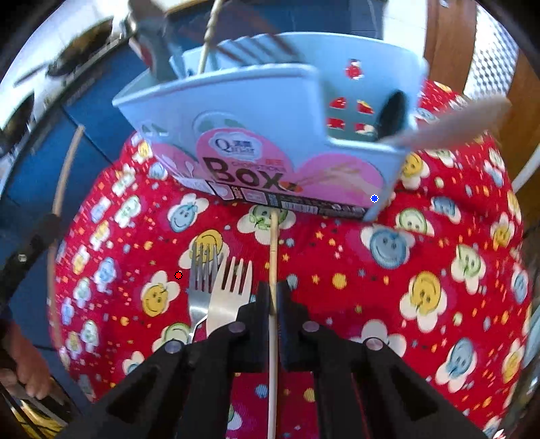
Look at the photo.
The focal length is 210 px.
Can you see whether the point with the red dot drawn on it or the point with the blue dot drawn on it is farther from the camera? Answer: the point with the red dot drawn on it
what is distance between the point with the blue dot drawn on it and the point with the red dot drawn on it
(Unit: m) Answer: ~0.147 metres
